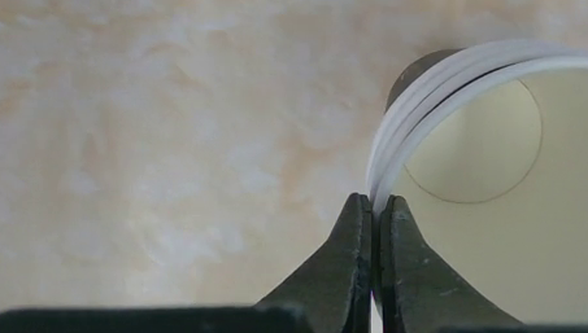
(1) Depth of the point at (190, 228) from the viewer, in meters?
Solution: 0.32 meters from the camera.
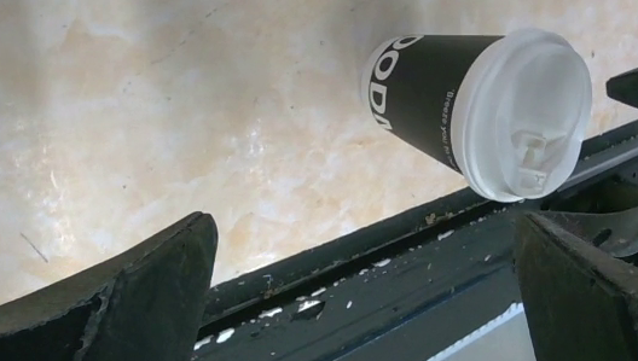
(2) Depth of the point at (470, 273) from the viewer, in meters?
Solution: 0.45 meters from the camera.
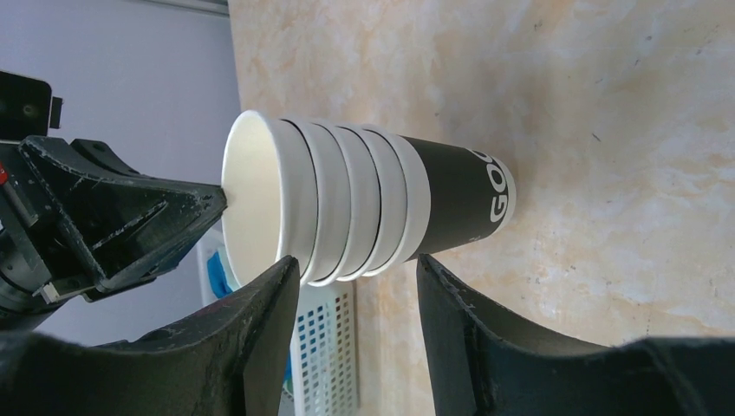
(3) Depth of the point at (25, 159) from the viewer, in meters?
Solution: 0.21 meters from the camera.
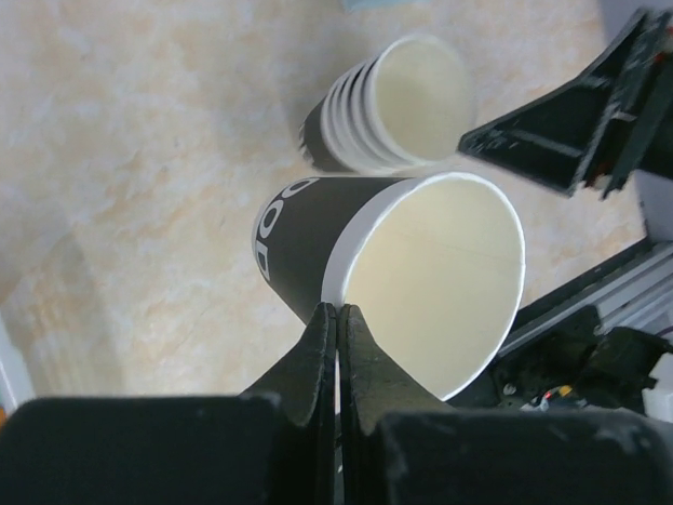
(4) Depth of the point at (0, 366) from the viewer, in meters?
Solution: 0.28 meters from the camera.
